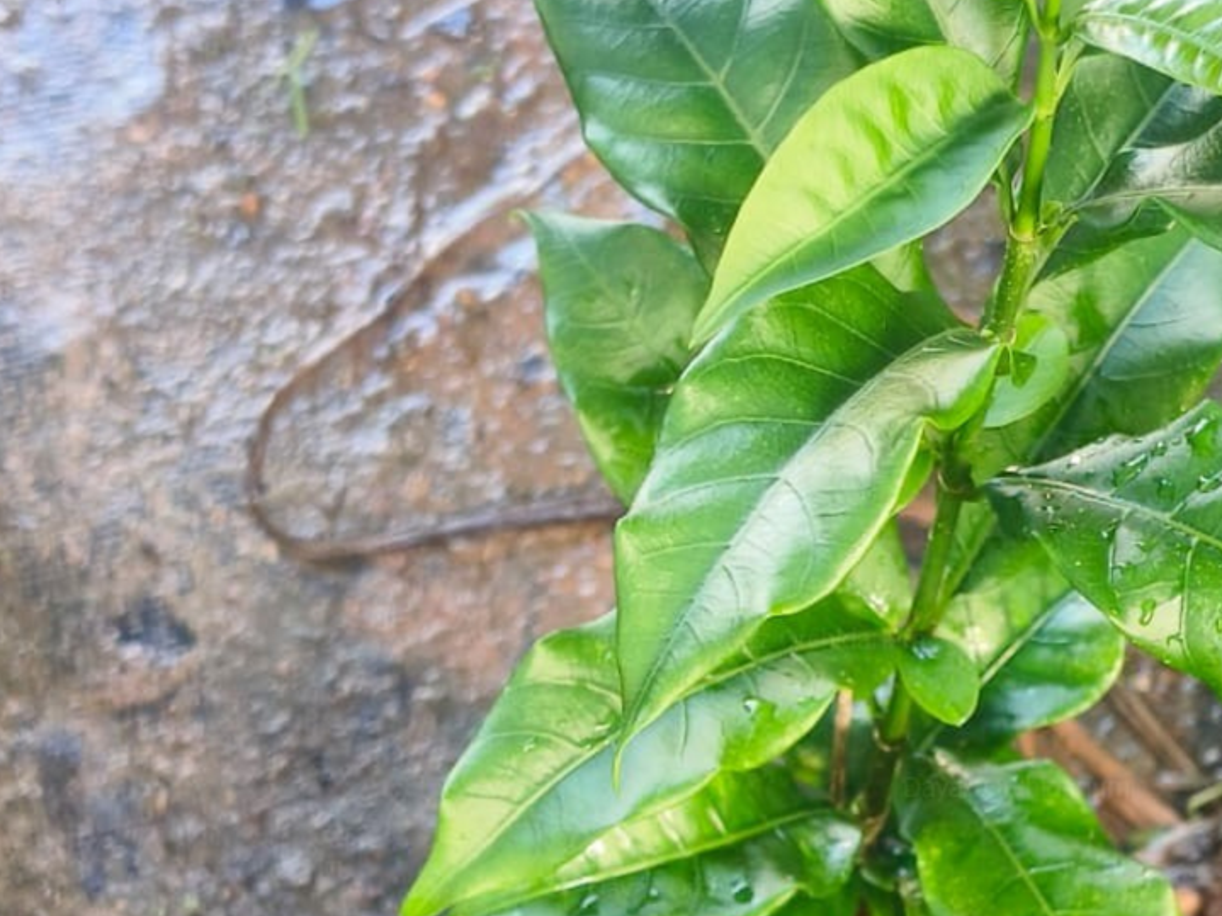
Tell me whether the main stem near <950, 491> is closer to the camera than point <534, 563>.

Yes

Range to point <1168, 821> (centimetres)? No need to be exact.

Roughly 83 centimetres from the viewpoint.

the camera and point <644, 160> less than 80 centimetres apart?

Yes

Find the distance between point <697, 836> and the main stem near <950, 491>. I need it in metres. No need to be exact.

It comes to 0.10 metres.

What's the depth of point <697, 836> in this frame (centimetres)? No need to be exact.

53 centimetres from the camera.

